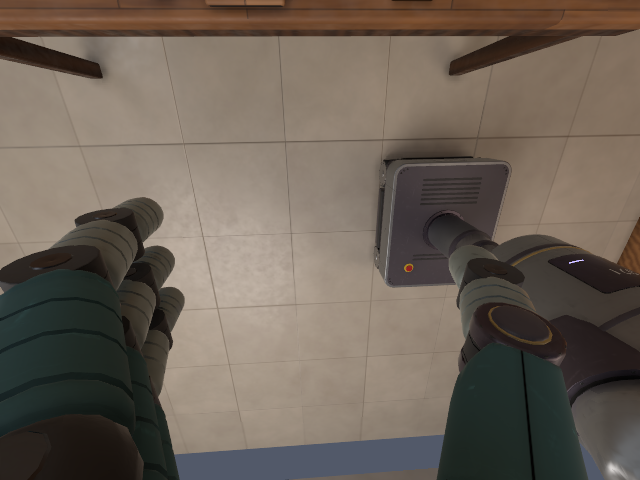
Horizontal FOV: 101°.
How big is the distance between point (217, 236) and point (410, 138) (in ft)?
3.861

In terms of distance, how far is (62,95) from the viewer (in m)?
1.210

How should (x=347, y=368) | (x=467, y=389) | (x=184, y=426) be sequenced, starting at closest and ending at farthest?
(x=467, y=389), (x=347, y=368), (x=184, y=426)

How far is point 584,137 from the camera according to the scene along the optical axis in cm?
142.1

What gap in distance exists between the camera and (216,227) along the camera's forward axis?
1.501 meters

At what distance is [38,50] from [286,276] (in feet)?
4.489

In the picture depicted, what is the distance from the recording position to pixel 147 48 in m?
1.160

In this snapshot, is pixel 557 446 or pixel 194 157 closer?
pixel 557 446

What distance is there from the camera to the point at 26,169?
132.4cm

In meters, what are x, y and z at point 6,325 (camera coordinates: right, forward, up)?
(-0.080, 0.068, -0.022)

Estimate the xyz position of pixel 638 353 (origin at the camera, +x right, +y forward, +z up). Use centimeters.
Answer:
(51.6, 43.1, -18.4)

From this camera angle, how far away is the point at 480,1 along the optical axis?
495 mm

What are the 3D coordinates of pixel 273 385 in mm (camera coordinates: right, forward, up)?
(-354, 2023, -1106)

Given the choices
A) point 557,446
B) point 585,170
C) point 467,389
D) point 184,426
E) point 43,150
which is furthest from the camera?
point 184,426

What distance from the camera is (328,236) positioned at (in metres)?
1.562

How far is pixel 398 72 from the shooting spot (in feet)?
4.106

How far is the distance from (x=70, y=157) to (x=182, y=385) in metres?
1.636

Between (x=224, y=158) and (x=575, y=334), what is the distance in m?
1.422

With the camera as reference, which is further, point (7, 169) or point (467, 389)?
point (7, 169)

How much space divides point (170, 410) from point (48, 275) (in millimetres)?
2606

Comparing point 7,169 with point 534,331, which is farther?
point 7,169

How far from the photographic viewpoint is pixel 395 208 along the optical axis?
4.015ft

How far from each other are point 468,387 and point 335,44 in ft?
4.720
